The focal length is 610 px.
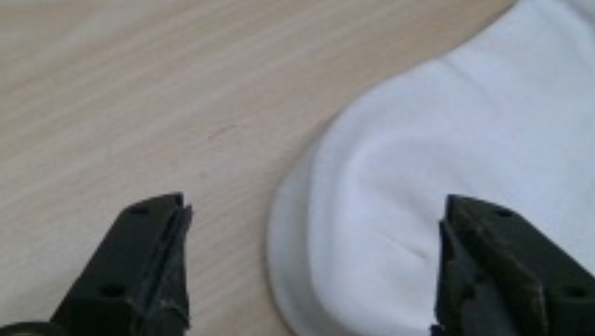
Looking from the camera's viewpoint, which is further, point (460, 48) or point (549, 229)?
point (460, 48)

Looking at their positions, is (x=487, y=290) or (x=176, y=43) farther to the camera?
(x=176, y=43)

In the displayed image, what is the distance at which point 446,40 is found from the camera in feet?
0.709

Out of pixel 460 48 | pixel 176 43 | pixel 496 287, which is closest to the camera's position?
pixel 496 287

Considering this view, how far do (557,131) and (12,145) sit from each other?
0.166 metres

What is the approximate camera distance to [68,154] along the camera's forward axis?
15.5cm

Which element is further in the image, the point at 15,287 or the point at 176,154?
the point at 176,154

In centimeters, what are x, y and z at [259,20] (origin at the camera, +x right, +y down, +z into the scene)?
(-1.3, -4.7, 19.9)

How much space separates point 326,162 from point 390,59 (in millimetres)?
53

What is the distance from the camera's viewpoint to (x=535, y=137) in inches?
7.77

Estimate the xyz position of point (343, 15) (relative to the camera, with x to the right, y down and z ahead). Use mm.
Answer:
(15, -52, 211)

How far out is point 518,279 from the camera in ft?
0.264

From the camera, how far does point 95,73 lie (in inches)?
6.76

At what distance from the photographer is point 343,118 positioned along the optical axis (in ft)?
0.593

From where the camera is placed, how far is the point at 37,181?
0.148 metres

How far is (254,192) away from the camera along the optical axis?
162mm

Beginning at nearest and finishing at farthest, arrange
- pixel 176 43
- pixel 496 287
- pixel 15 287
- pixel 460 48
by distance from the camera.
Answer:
pixel 496 287 → pixel 15 287 → pixel 176 43 → pixel 460 48

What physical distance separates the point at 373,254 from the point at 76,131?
0.085 metres

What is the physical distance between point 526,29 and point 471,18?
2.0cm

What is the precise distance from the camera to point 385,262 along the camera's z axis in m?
0.157

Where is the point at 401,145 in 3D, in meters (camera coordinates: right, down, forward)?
(0.030, -0.006, 0.177)

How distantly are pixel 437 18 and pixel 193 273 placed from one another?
0.134m

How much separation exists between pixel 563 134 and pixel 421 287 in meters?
0.083
